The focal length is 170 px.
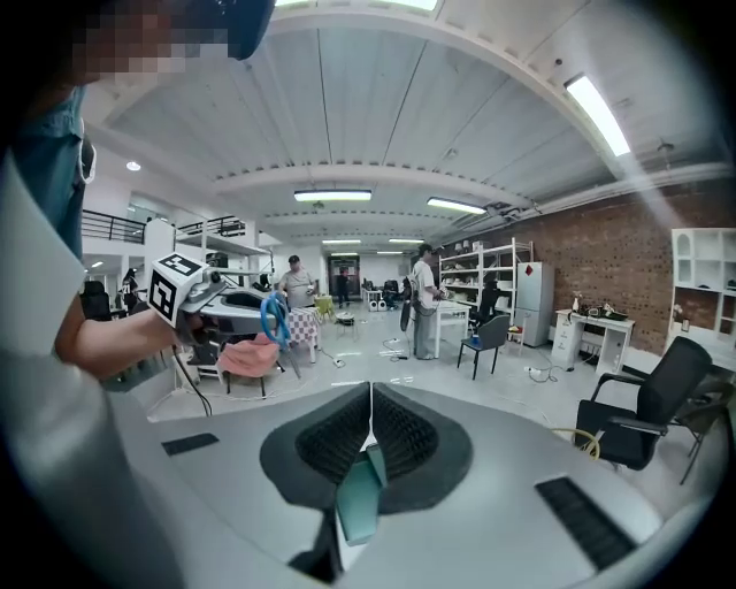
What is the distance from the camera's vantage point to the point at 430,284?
2423 millimetres

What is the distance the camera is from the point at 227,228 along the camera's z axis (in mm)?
6509

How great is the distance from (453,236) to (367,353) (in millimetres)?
5318

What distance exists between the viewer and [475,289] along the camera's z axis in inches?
195.44

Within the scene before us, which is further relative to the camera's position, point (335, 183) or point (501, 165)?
point (335, 183)

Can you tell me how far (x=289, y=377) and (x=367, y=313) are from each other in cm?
451.7

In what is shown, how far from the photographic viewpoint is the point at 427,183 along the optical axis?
8.592 feet

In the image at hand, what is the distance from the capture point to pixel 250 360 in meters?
1.743

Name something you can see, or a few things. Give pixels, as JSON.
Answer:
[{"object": "scissors", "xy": [274, 320]}]

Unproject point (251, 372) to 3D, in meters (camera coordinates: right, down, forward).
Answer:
(-1.430, 0.908, 1.766)

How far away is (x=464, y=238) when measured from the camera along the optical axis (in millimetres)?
5511

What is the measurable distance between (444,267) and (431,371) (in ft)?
15.695

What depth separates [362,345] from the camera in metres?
3.510

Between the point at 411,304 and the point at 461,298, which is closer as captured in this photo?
the point at 411,304

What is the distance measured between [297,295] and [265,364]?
1551 mm

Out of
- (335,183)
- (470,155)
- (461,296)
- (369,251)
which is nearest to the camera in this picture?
(470,155)

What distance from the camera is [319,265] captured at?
6.598 meters

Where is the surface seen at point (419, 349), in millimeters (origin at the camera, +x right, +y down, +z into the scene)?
(822, 870, 2771)
